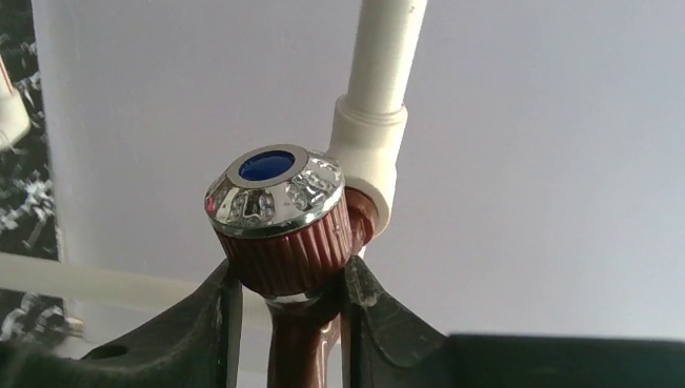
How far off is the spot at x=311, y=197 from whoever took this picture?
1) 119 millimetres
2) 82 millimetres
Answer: 1
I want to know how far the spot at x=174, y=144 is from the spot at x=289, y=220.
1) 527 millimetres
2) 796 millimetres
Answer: 1
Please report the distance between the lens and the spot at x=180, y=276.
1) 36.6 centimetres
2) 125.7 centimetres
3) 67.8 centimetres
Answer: 3
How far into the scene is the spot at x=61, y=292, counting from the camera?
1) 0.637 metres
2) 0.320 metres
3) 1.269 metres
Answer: 2
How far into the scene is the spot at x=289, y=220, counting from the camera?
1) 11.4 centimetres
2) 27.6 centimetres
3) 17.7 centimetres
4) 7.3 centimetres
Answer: 1
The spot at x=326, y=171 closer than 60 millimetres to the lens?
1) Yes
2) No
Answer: 2
